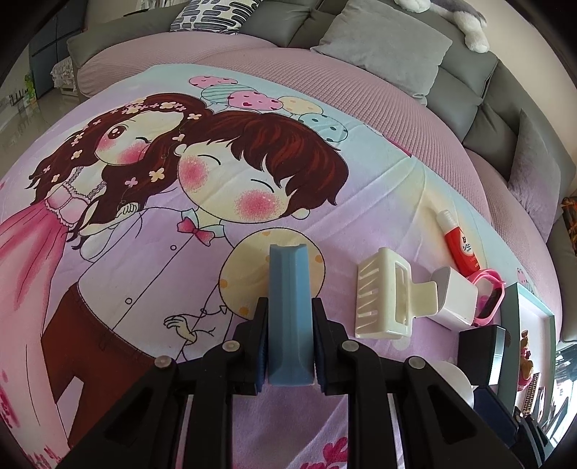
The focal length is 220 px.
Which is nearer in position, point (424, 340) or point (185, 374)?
point (185, 374)

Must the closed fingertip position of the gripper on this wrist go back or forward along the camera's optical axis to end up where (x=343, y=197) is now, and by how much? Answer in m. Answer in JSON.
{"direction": "forward", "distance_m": 0.039}

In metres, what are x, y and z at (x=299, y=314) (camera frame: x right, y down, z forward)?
(0.005, 0.027, 0.087)

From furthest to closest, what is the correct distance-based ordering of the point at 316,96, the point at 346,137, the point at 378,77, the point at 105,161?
the point at 378,77 > the point at 316,96 > the point at 346,137 > the point at 105,161

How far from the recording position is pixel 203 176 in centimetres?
14.7

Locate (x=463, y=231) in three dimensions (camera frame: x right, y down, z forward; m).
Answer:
(0.215, -0.021, 0.207)

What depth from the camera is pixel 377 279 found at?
11.7 centimetres

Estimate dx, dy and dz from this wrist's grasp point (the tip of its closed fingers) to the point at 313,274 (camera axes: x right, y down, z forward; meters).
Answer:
(0.016, -0.019, 0.006)

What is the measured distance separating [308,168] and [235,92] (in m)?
0.15

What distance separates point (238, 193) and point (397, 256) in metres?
0.11

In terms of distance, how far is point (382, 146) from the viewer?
0.775 ft

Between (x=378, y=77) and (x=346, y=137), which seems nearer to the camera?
(x=346, y=137)

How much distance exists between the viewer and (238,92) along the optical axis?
215 millimetres

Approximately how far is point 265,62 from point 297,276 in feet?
1.51

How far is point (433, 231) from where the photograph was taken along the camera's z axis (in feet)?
0.62

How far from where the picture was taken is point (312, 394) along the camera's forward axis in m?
0.10

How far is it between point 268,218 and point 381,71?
0.67 meters

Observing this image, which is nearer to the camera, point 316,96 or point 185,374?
point 185,374

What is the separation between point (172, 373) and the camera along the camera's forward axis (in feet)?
0.20

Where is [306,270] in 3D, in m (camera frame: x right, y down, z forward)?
(0.009, 0.010, 0.099)

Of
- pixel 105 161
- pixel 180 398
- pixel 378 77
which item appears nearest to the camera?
pixel 180 398

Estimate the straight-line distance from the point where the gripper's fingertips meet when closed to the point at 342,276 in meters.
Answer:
0.04

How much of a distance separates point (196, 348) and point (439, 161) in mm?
432

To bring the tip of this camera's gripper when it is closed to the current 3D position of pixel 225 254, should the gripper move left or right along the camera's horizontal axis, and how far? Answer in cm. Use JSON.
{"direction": "left", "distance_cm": 3.7}

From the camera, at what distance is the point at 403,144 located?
0.953 feet

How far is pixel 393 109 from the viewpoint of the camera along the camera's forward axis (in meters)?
0.34

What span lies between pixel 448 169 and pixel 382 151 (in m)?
0.20
